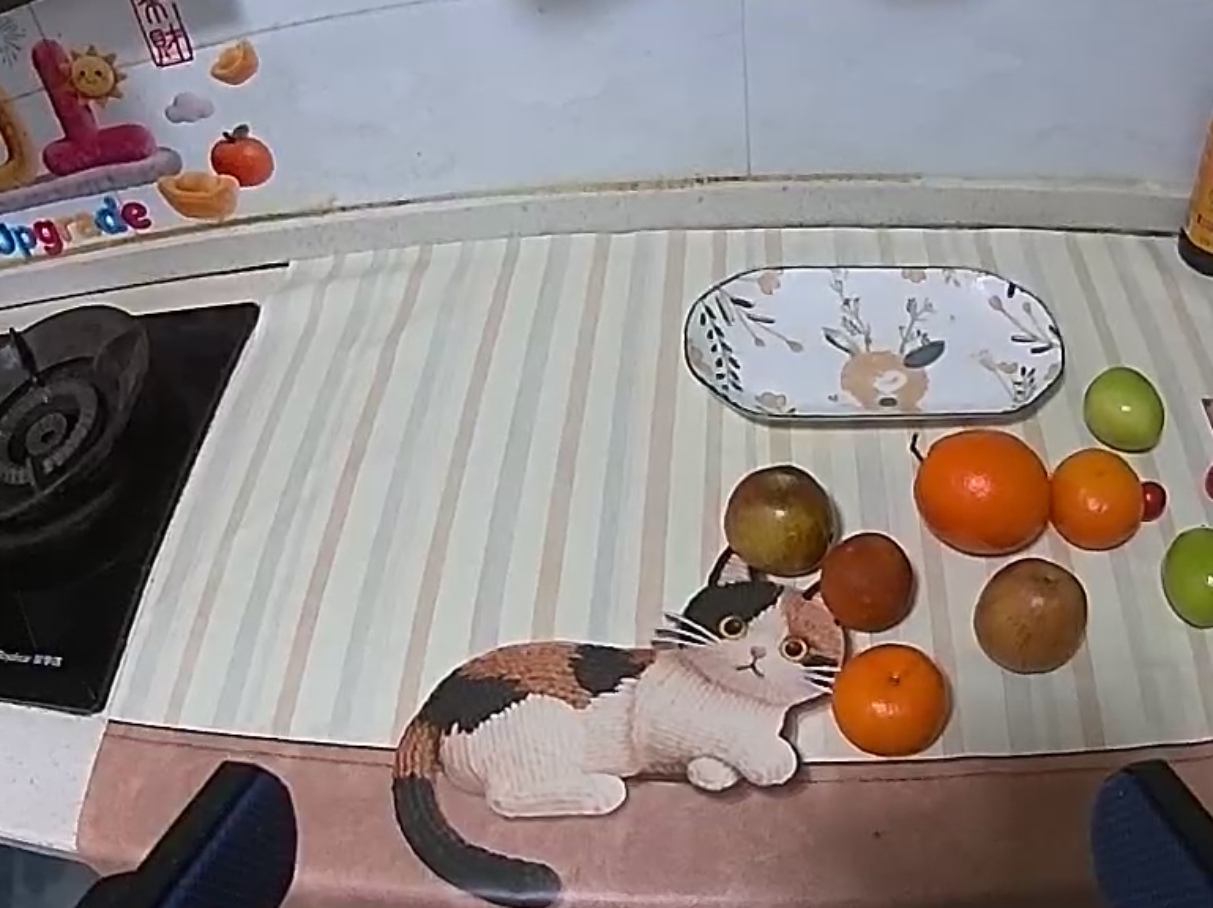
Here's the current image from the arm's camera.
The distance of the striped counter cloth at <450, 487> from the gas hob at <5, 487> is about 39 centimeters.
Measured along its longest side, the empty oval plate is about 27 centimeters.
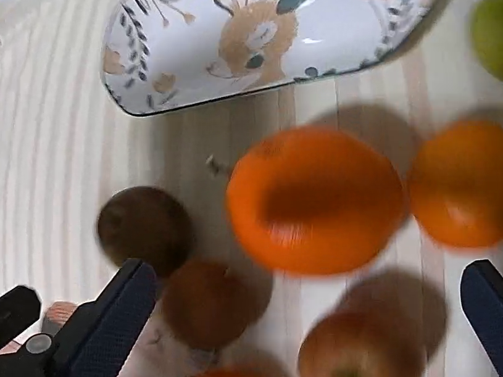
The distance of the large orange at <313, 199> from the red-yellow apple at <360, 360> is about 7 centimeters.
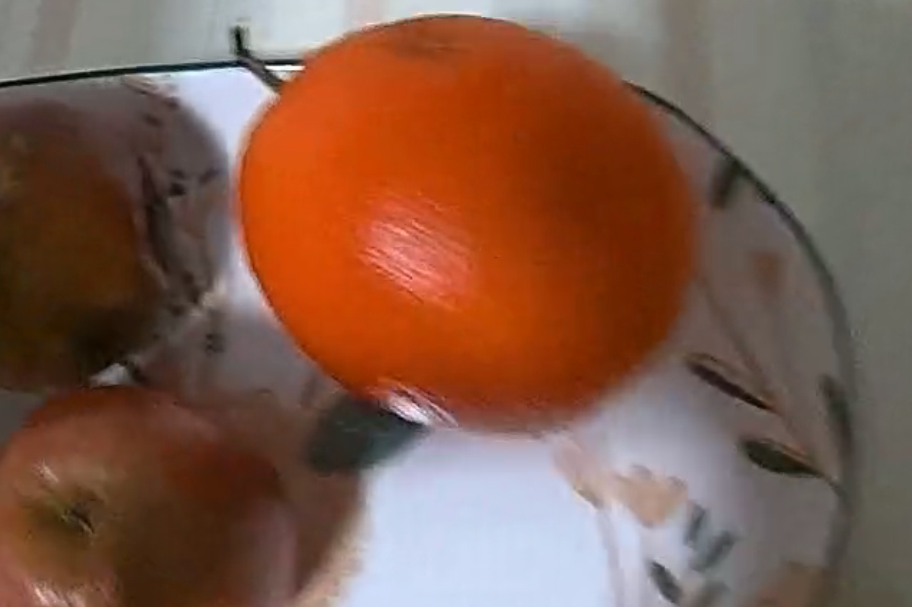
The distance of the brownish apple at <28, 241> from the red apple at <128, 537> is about 6 centimeters.
